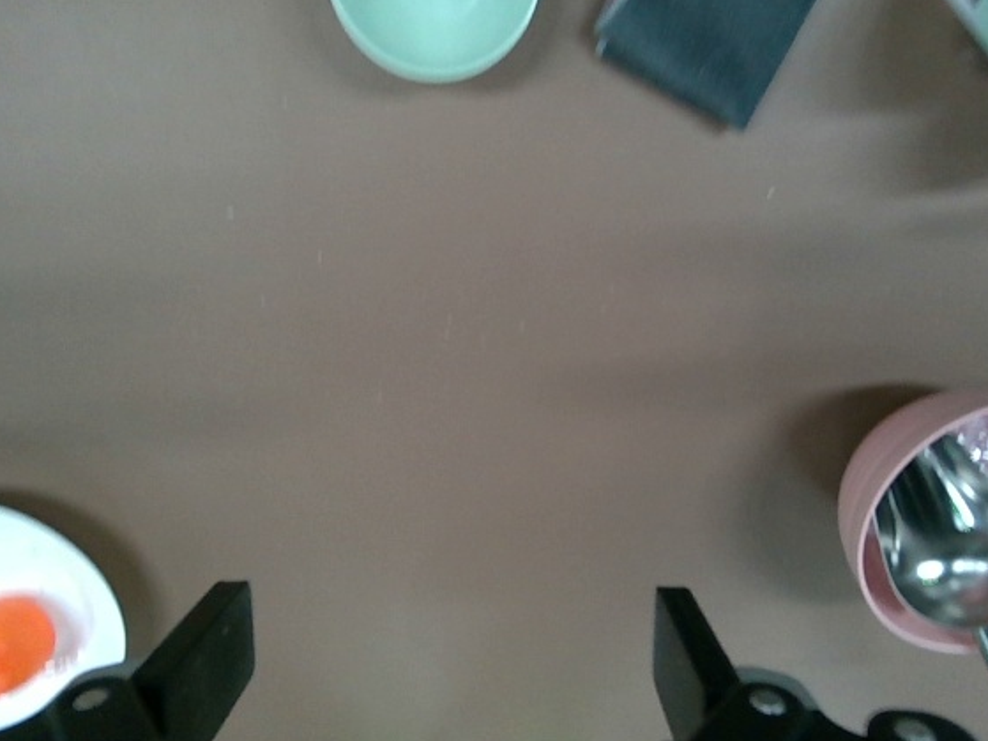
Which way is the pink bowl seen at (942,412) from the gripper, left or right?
Right
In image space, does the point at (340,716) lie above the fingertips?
No
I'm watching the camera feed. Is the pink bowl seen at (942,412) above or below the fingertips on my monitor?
Above
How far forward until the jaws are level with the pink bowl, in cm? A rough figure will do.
About 29 cm
